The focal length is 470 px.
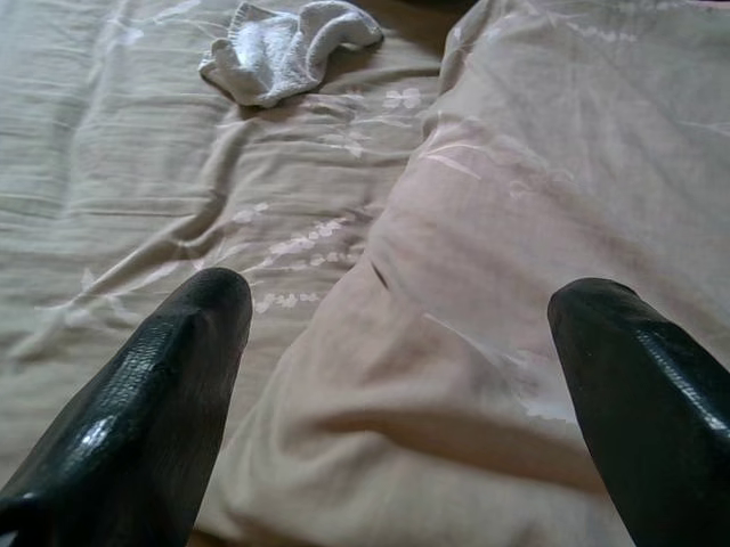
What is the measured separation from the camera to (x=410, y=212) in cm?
25.9

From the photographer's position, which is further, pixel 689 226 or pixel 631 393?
pixel 689 226

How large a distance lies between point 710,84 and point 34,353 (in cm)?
47.7

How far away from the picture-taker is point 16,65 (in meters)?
0.416

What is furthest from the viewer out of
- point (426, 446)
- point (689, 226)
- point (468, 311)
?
point (689, 226)

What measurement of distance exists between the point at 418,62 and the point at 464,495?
16.34 inches

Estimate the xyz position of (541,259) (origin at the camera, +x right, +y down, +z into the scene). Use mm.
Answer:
(85, -8, 227)

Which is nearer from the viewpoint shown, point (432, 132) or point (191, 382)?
point (191, 382)

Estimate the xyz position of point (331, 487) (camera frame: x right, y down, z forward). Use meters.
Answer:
(-0.014, 0.079, 0.170)

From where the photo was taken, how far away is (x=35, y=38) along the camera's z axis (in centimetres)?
43.8

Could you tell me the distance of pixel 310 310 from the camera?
1.035 ft

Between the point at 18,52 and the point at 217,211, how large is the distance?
273 mm

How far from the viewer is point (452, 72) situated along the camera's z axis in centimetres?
39.7

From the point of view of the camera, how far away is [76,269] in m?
0.317

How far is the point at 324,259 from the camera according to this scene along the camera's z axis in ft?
1.112

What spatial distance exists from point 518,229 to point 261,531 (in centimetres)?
18.2

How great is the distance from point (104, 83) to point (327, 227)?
0.856 ft

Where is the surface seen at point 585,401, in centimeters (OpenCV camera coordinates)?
(4.2, 2.5, 8.8)

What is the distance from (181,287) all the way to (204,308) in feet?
0.049

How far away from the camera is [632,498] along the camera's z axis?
0.239 ft

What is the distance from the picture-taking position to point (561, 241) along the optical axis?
9.23 inches

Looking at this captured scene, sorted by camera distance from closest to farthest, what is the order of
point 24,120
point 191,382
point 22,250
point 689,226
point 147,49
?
point 191,382 → point 689,226 → point 22,250 → point 24,120 → point 147,49

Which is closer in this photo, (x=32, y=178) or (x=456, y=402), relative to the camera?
(x=456, y=402)
